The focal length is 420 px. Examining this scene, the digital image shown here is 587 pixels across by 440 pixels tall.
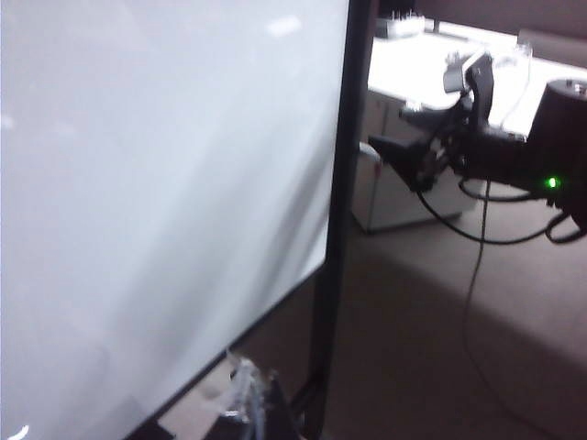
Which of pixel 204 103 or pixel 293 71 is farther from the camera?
pixel 293 71

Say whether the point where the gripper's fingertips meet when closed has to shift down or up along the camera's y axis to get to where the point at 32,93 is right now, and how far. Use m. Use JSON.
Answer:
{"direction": "up", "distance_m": 0.108}

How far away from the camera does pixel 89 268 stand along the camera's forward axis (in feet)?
0.990

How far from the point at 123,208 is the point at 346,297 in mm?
1242

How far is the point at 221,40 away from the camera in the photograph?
0.320m

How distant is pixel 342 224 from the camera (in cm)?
61.3

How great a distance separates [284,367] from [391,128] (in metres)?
0.877

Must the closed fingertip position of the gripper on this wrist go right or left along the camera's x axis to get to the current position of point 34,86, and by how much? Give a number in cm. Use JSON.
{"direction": "left", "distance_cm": 13.7}

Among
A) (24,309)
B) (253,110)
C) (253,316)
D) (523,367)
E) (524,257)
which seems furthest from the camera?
(524,257)

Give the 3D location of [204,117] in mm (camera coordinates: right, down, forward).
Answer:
(-78, -83, 335)

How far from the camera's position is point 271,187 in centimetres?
44.8

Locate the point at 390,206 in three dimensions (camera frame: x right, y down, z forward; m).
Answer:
(0.370, -0.060, 1.731)

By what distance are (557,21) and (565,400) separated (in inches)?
45.39

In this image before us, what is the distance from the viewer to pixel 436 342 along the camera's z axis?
1.328 meters

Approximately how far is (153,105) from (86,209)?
8.5cm

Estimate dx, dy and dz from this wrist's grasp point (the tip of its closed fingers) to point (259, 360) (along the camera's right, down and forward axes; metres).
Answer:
(-0.118, 0.383, 1.161)

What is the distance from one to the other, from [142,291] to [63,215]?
10.5cm

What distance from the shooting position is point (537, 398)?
3.872 feet

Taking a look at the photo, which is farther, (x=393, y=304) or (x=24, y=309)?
(x=393, y=304)

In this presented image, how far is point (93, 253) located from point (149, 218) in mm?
48

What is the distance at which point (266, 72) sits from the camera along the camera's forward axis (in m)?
0.374

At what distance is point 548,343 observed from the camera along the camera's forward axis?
4.381 ft

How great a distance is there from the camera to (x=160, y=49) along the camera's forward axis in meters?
0.281

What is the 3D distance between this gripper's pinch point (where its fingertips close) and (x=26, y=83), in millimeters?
221

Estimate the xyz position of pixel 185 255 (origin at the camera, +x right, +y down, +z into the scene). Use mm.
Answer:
(-105, 31, 380)

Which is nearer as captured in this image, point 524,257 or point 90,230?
point 90,230

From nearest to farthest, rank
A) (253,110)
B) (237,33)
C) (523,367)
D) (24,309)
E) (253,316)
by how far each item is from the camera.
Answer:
(24,309), (237,33), (253,110), (253,316), (523,367)
